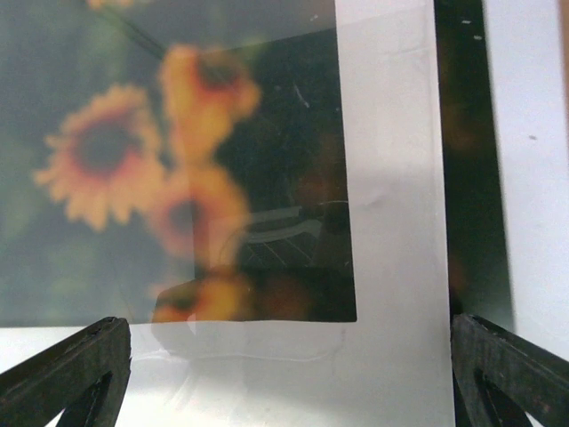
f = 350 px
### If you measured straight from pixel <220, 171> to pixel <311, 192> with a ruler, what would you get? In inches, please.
roughly 1.1 inches

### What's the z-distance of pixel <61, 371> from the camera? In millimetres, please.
roughly 69 millimetres

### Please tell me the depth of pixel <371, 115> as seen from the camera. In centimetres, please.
roughly 9.8 centimetres

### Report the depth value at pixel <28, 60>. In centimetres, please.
roughly 11.7 centimetres

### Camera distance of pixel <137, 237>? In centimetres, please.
roughly 11.5 centimetres

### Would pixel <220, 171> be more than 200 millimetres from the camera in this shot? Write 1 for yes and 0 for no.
0

